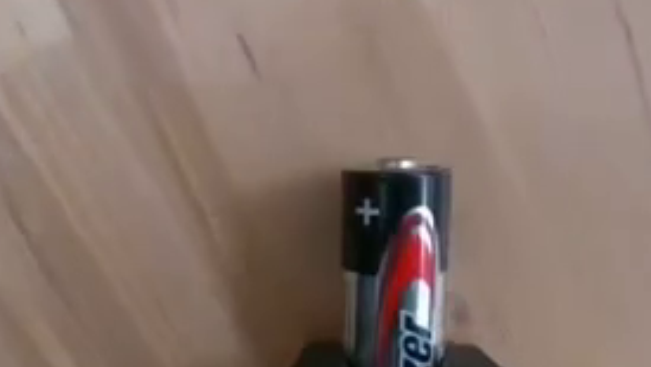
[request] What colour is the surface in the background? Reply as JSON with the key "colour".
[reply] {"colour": "light brown"}
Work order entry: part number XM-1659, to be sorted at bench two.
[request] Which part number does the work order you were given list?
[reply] The work order lists part number XM-1659.
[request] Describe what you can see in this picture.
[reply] A cylindrical battery with a black top, a plus sign and a red and silver design stands out against a light wooden surface, with dark gripper tips at the bottom edge.
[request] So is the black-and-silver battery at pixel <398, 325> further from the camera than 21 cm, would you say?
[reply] no
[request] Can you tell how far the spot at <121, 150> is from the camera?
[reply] 10.9 cm
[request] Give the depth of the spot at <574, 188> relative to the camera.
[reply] 10.7 cm
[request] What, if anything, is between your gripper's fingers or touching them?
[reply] A battery
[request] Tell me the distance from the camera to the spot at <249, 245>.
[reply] 10.9 cm
